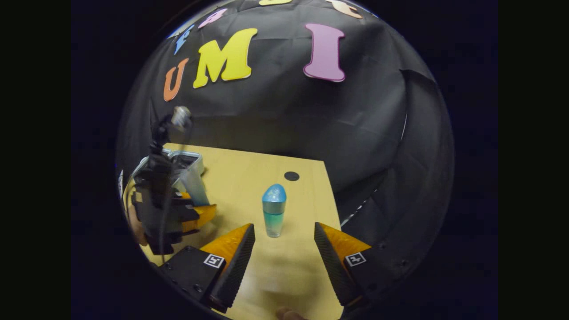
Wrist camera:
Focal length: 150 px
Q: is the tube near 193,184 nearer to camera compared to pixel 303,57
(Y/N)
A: Y
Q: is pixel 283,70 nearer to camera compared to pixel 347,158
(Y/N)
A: Y
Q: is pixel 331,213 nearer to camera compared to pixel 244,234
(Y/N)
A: N
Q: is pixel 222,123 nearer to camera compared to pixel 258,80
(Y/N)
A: N
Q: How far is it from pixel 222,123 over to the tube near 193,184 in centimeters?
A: ~44.2 cm
